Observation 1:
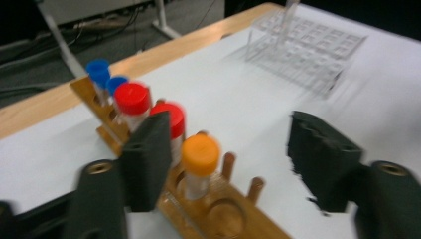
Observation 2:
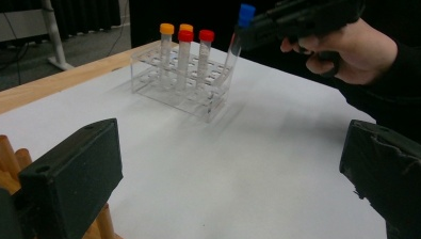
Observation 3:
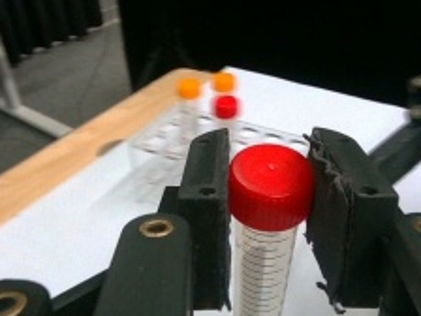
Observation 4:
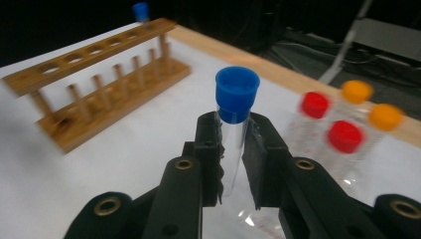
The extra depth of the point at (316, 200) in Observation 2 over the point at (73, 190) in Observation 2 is 0.219 m.
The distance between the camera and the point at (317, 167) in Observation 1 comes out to 0.078 m.
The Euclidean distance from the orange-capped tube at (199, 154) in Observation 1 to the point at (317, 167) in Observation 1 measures 0.054 m.
